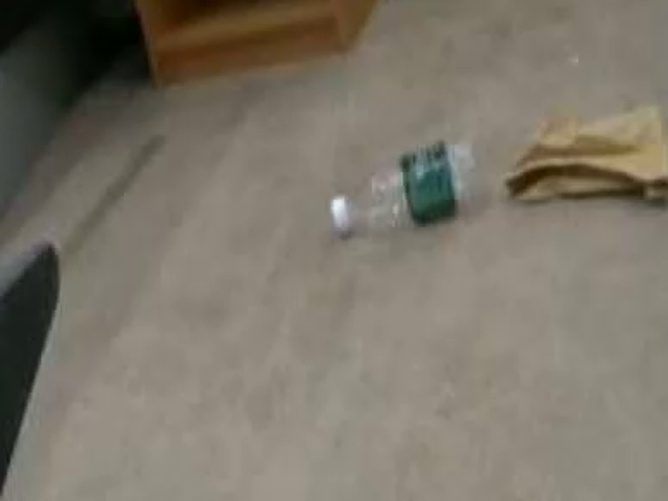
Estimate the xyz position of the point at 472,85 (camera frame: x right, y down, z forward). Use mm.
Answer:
(209, -189, 1275)

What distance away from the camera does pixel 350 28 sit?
1548 mm

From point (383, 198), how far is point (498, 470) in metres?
0.378

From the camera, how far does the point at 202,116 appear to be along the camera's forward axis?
147.7 centimetres

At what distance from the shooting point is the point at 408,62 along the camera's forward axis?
1403mm

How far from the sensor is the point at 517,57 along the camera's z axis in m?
1.306

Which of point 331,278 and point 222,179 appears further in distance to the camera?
point 222,179

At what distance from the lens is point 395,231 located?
3.348ft

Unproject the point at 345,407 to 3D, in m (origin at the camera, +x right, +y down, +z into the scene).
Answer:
(0.010, 0.108, 0.807)

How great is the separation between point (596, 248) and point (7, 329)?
832mm

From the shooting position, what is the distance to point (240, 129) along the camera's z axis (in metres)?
1.378

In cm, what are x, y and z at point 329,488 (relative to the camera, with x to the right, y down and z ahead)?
(-0.4, 14.9, 73.3)

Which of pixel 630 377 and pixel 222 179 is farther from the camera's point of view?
pixel 222 179

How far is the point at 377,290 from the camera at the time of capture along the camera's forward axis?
938mm

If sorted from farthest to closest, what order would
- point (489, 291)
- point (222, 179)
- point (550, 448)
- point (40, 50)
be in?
point (40, 50) > point (222, 179) > point (489, 291) > point (550, 448)

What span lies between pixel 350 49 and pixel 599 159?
68.3 centimetres

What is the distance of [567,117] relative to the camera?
43.61 inches

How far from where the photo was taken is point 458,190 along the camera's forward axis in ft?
3.282

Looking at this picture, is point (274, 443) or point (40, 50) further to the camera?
point (40, 50)

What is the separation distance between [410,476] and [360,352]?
0.160 metres

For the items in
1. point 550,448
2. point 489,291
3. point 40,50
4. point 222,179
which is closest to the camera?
point 550,448

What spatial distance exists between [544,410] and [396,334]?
181mm

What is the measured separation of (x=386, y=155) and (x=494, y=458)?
522mm
